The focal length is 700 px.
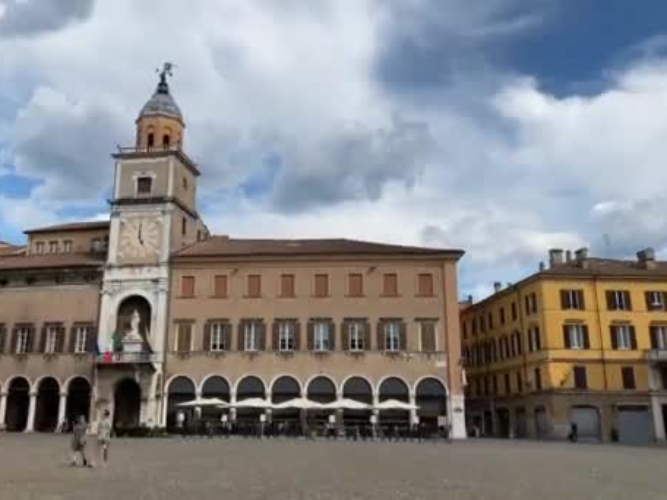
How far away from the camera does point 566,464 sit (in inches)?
735

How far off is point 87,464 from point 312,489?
7.08 metres

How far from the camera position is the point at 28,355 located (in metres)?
41.2

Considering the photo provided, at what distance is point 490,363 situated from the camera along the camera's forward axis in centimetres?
5233

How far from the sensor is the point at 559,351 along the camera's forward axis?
43213 millimetres

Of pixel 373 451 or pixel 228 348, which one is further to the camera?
pixel 228 348

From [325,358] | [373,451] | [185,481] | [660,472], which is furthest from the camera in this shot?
[325,358]

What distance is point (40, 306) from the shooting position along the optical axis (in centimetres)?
4208

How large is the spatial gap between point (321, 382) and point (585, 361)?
54.3 feet

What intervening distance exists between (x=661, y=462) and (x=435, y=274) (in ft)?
70.2

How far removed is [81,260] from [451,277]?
2254 centimetres

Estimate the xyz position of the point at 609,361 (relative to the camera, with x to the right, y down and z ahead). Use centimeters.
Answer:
(1670, 680, 4347)

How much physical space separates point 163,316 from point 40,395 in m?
9.20

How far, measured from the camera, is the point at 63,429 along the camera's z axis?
38663 millimetres

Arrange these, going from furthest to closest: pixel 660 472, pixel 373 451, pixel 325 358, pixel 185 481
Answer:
pixel 325 358 > pixel 373 451 > pixel 660 472 > pixel 185 481

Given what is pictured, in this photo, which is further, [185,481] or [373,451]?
[373,451]

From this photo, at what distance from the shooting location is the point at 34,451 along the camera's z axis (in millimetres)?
21797

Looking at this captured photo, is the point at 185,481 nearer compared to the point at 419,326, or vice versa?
the point at 185,481

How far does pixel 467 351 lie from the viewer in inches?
2250

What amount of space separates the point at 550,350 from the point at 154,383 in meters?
23.7

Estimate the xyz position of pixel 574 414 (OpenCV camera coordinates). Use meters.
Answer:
(14.29, 9.79, 42.49)

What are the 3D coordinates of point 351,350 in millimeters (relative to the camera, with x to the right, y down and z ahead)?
(1013, 5624, 39420)

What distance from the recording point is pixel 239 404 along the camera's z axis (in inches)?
1396
